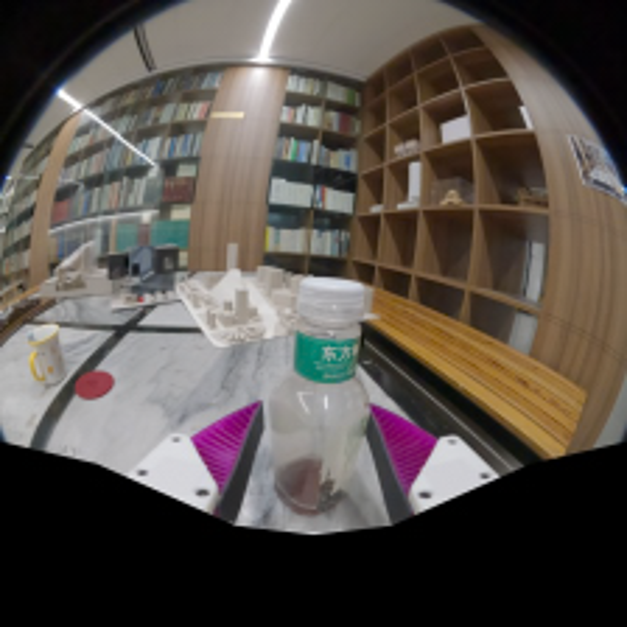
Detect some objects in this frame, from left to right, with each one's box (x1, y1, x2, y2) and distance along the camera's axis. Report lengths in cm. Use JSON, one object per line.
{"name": "wooden shelf", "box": [375, 266, 411, 297], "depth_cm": 230.1}
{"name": "wooden shelf", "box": [378, 213, 417, 272], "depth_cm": 216.3}
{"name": "wooden shelf", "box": [414, 277, 465, 319], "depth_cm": 204.7}
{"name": "wooden shelf", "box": [417, 210, 473, 283], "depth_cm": 171.7}
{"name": "wooden shelf", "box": [470, 294, 537, 355], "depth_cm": 150.3}

